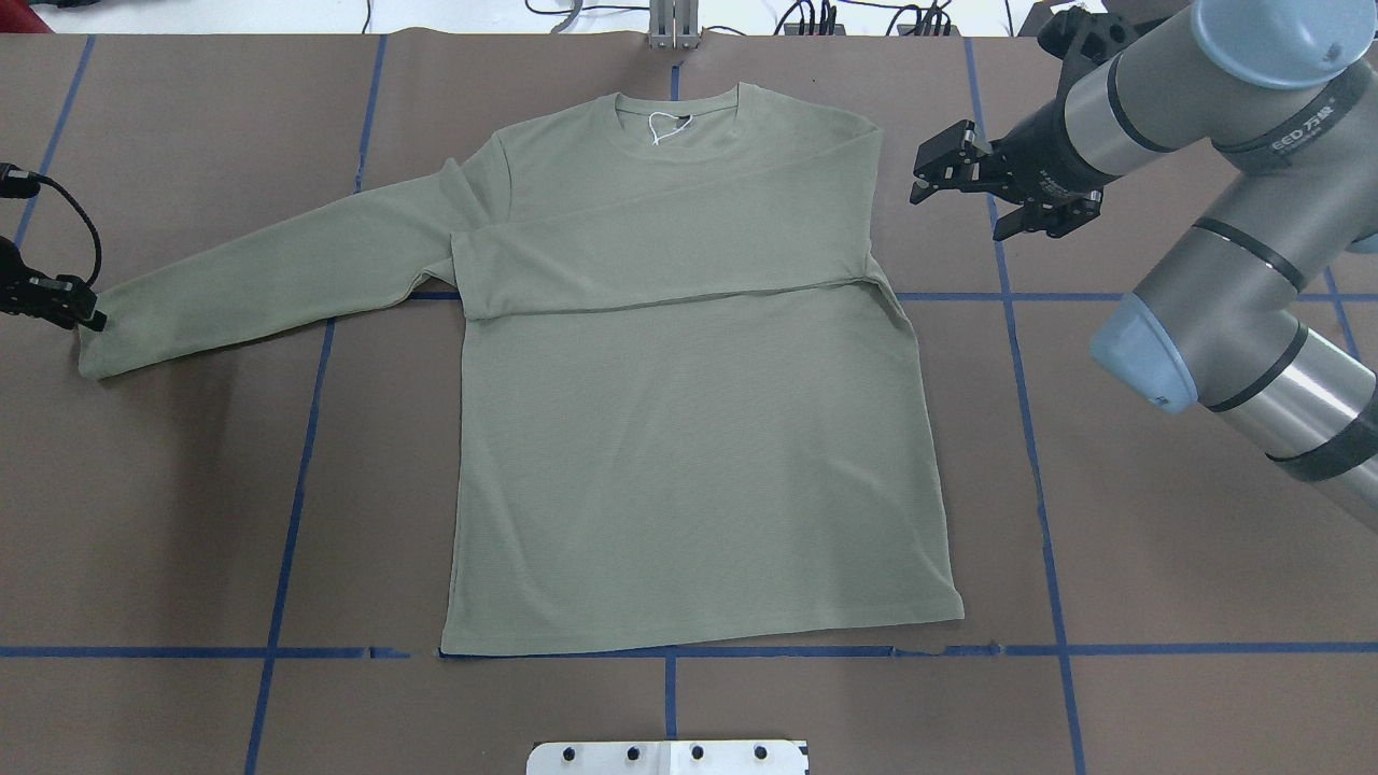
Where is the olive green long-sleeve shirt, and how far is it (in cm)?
(687, 412), 85.0 cm
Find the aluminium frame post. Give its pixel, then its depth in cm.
(673, 24), 99.2 cm
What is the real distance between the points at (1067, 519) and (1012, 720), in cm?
21.8
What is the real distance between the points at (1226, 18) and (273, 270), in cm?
93.5
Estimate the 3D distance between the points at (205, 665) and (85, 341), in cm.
40.6
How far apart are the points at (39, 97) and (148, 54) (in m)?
0.141
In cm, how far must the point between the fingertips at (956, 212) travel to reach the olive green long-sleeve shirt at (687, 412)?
35.0
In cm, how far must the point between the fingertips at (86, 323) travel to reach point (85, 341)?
3.2
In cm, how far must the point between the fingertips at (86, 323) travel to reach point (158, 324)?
8.5
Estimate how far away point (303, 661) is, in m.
0.754
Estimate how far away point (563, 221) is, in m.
0.927
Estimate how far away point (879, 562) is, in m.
0.789
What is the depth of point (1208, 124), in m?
0.450
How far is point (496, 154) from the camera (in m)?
0.961
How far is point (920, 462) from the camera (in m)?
0.822
